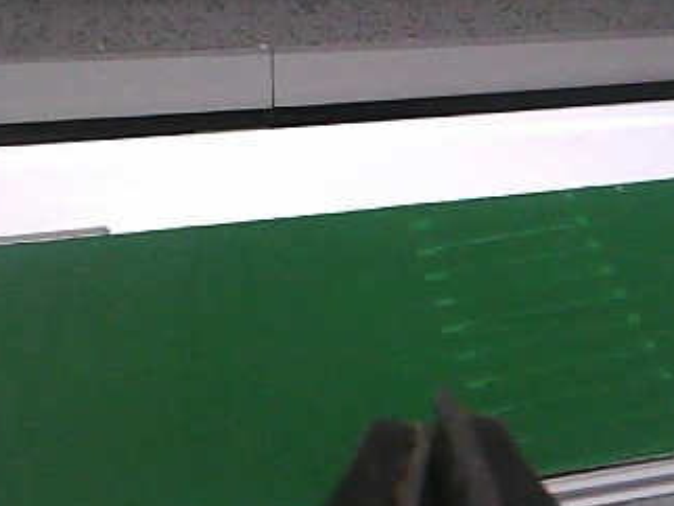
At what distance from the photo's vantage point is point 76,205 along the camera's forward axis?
547mm

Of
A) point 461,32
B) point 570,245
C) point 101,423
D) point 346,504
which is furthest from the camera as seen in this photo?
point 461,32

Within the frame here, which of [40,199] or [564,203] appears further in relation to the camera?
[40,199]

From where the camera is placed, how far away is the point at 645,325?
39.9 cm

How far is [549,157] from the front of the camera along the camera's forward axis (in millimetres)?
590

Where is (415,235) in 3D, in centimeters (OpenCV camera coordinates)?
(3.3, -0.8, 43.6)

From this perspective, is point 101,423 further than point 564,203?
No

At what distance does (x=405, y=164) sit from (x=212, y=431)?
0.261 metres

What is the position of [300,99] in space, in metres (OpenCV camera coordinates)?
(-0.021, -0.090, 0.603)

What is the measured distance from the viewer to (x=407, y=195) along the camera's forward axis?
562 millimetres

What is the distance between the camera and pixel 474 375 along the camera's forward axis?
38.1 centimetres

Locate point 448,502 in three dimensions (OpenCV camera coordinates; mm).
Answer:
(12, 26, 108)

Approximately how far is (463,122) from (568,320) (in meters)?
0.238

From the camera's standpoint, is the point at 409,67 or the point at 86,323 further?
the point at 409,67

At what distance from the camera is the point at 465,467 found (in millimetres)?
101

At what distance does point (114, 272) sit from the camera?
416mm

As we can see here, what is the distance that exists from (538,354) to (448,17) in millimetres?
251

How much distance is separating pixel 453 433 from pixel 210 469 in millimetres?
251

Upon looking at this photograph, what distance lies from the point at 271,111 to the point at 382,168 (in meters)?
0.078

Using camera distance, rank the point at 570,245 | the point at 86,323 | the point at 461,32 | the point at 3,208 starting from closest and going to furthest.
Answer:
the point at 86,323 < the point at 570,245 < the point at 3,208 < the point at 461,32

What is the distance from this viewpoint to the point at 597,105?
637 millimetres

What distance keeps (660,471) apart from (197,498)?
15.9cm

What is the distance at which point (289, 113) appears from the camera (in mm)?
609
